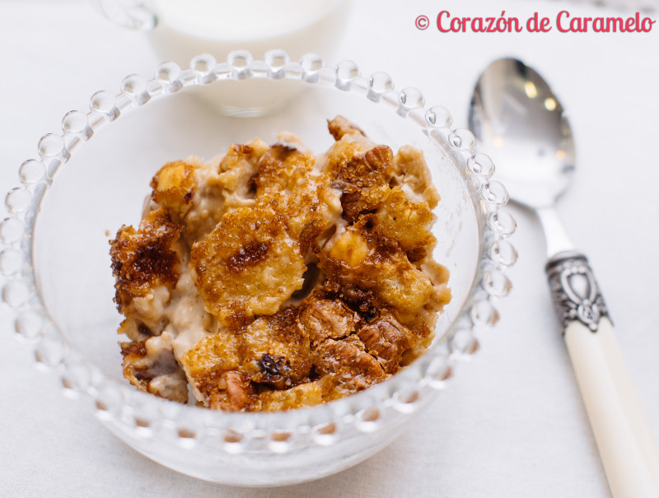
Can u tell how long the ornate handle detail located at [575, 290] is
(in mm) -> 23 mm.
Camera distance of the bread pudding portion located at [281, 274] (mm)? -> 248 mm.
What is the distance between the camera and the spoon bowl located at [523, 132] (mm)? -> 329 mm.
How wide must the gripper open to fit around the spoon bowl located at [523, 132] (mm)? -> 28 mm.
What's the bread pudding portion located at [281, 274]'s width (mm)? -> 79 mm.
